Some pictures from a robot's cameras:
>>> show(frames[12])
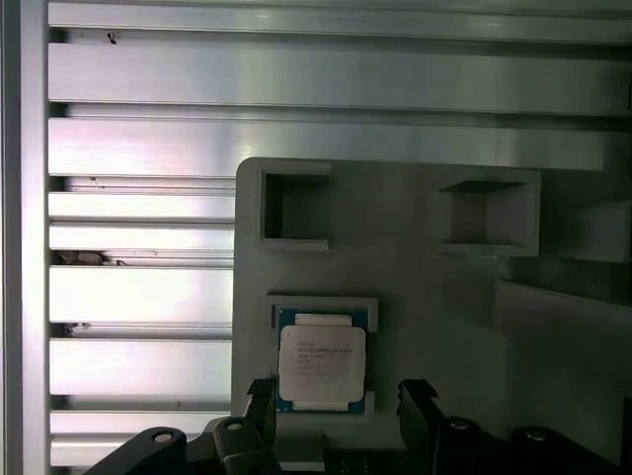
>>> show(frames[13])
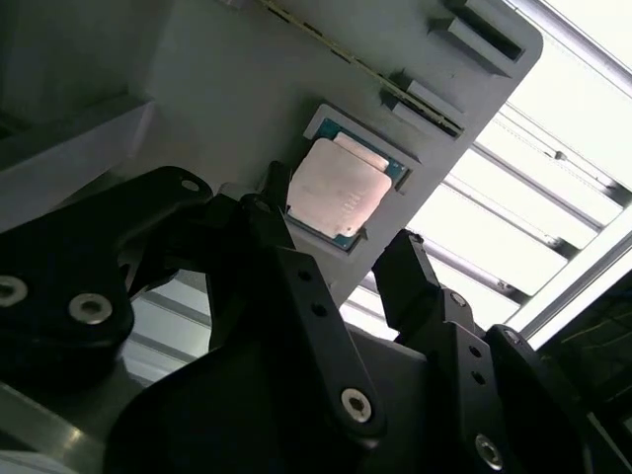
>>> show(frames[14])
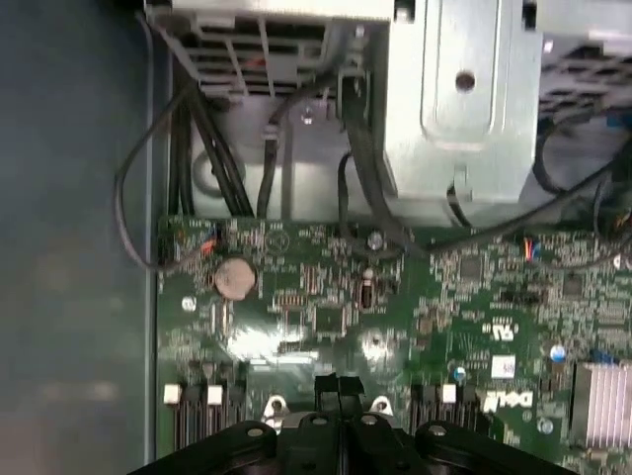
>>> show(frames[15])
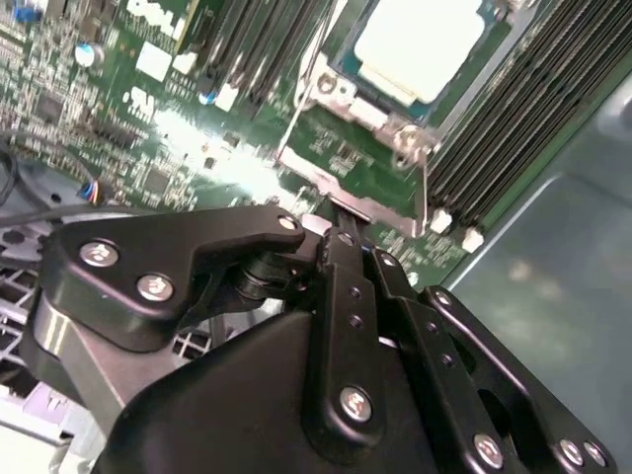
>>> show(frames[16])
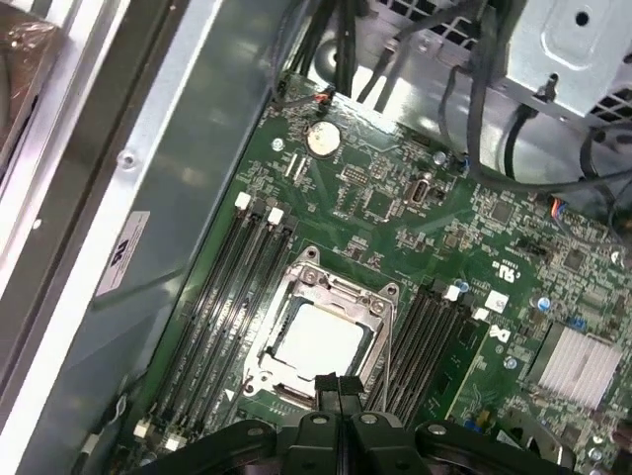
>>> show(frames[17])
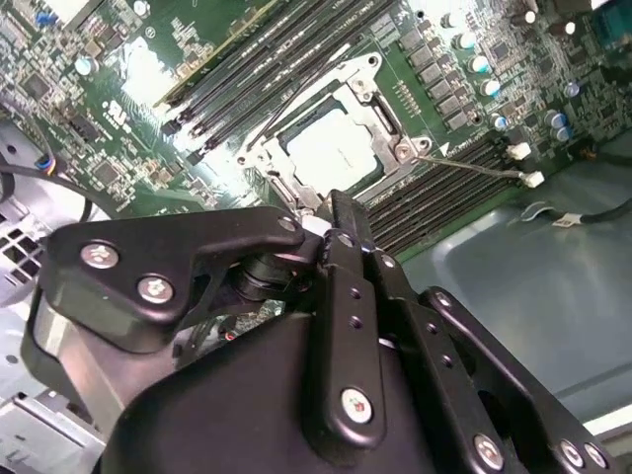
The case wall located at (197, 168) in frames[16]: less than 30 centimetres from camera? yes
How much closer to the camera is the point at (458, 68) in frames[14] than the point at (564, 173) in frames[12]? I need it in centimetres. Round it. 9
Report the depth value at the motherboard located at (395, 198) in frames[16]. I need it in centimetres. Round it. 25
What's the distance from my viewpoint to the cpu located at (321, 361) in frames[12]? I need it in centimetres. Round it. 19
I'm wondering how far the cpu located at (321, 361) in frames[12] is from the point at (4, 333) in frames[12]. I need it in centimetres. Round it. 17
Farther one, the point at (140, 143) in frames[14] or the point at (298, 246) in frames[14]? point at (298, 246) in frames[14]
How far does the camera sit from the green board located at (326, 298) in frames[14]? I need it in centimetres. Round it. 21
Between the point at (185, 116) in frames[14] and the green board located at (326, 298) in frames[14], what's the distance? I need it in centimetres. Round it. 12
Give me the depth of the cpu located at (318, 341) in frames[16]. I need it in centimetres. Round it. 24
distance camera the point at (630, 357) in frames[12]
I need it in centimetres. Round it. 12
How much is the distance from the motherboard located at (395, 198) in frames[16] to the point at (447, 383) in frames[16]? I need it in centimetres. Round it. 12
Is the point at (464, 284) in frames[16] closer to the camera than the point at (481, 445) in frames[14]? no
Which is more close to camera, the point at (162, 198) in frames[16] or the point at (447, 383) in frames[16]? point at (162, 198) in frames[16]
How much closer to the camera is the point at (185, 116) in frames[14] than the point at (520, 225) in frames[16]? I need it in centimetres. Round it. 4
